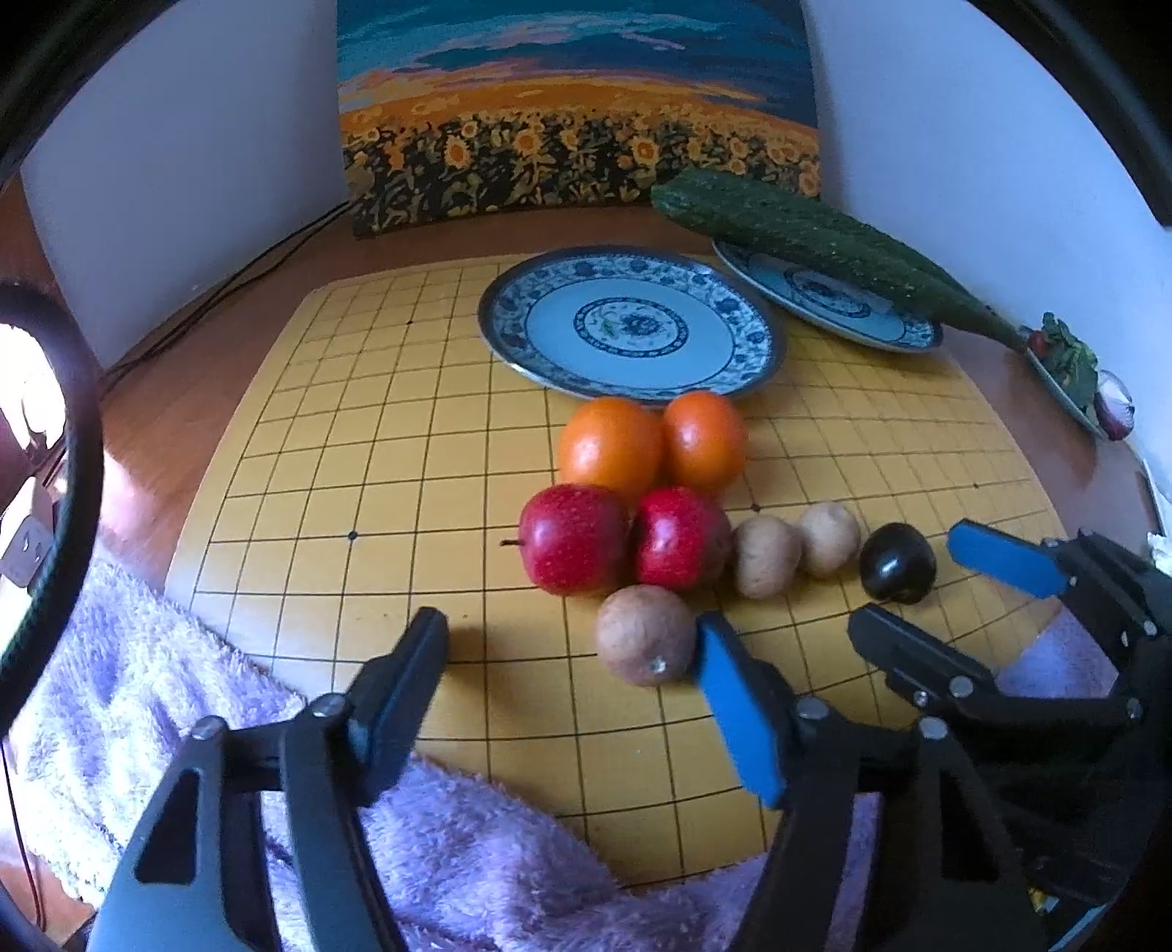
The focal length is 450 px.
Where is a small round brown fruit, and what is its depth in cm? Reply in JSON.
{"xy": [644, 629], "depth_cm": 10.0}
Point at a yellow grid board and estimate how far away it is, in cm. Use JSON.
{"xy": [376, 464], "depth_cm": 16.2}
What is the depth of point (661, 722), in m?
0.109
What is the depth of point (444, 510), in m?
0.150
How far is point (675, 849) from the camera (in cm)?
8.7
